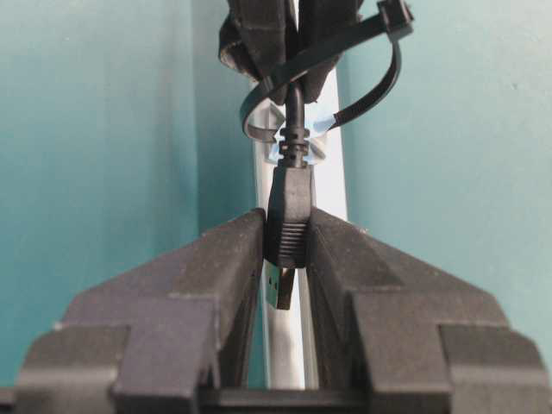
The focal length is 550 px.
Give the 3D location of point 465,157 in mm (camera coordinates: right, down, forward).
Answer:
(80, -18, 220)

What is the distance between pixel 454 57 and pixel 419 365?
190 millimetres

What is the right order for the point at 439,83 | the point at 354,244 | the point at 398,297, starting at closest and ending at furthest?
the point at 398,297
the point at 354,244
the point at 439,83

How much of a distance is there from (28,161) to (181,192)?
5.9 cm

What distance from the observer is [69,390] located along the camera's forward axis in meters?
0.06

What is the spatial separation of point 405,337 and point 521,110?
18.6cm

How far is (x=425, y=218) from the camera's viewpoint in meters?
0.21

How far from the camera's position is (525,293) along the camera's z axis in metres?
0.21

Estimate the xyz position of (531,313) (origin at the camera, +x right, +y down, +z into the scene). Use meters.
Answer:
(0.102, 0.042, 0.210)

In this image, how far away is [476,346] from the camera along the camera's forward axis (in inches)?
2.71

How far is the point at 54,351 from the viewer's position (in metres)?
0.07

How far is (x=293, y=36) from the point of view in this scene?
0.15 m

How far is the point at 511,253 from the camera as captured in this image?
0.21 meters

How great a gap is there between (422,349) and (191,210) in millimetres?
147

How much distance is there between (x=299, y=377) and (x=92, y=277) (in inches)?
3.27

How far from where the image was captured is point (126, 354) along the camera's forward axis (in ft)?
0.22

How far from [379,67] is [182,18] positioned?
82 mm

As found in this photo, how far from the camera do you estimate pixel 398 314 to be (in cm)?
7.5

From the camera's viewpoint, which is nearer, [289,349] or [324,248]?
[324,248]

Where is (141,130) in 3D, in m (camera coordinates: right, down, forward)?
(-0.048, -0.028, 0.211)

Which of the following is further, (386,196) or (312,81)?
(386,196)

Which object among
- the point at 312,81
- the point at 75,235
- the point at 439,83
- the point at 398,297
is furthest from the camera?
the point at 439,83

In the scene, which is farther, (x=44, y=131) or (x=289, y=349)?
(x=44, y=131)
